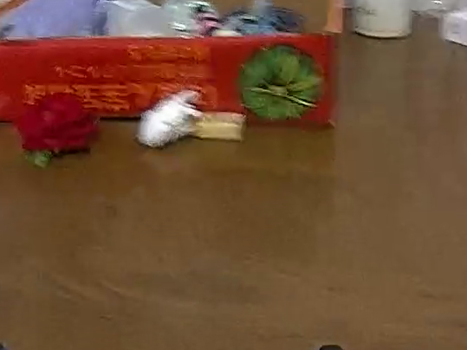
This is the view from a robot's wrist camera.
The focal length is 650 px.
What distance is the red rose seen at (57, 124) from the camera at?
Approximately 447 millimetres.
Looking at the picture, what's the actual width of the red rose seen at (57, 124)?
About 57 millimetres across.
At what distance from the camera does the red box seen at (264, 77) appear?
Roughly 444 millimetres from the viewpoint.
